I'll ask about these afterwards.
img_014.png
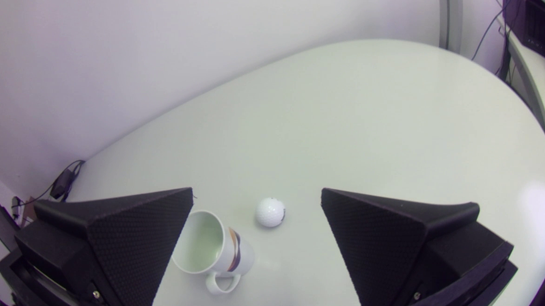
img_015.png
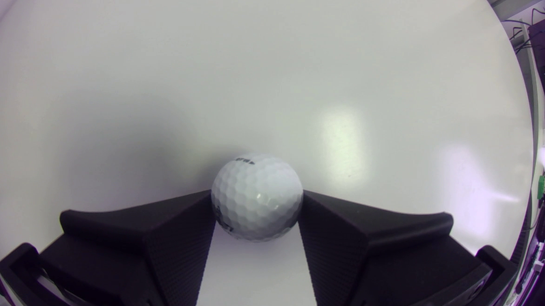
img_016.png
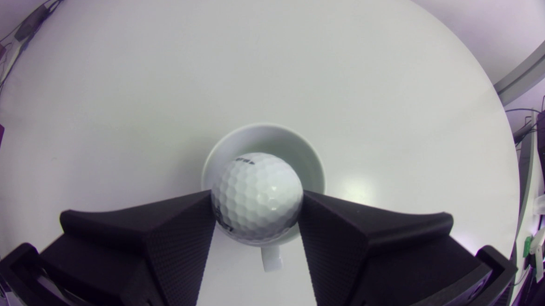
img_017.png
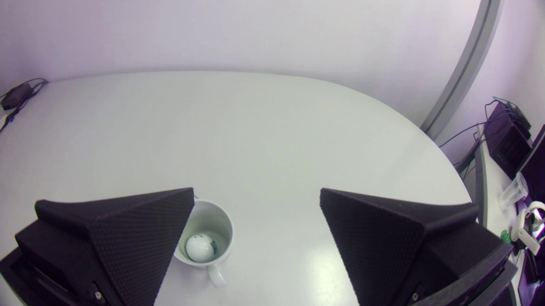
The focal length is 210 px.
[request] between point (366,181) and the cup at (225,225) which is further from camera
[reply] Point (366,181) is farther.
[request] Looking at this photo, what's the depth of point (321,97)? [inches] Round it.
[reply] Close to 23 in.
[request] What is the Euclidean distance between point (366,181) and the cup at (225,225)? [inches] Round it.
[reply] Around 12 in.
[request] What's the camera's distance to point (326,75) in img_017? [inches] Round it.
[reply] It's about 26 in away.
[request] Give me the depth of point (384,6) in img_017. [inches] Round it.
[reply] Close to 18 in.
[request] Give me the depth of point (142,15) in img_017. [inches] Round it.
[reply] About 17 in.
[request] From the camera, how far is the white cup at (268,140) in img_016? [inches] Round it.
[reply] Around 6 in.
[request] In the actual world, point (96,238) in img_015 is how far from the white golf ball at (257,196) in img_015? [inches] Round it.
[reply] Somewhere around 3 in.
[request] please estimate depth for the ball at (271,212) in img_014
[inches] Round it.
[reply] It's roughly 11 in from the lens.
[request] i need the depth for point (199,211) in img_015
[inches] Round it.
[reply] Looks like 4 in.
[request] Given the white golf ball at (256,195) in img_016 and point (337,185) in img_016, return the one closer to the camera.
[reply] It looks like the white golf ball at (256,195) in img_016 is nearer.
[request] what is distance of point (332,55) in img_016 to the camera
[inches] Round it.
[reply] 11 in or so.
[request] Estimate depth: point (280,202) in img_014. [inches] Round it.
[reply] 13 in.
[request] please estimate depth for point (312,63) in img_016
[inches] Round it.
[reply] Close to 11 in.
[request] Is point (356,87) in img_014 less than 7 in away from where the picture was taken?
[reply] Nope.
